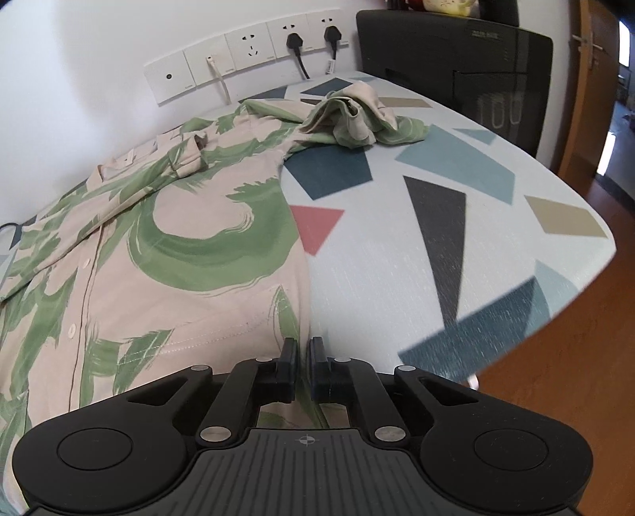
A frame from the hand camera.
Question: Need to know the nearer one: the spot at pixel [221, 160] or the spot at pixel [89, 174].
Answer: spot at pixel [221, 160]

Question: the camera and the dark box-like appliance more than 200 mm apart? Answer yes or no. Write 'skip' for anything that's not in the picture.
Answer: Yes

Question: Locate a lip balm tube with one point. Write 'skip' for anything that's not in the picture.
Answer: skip

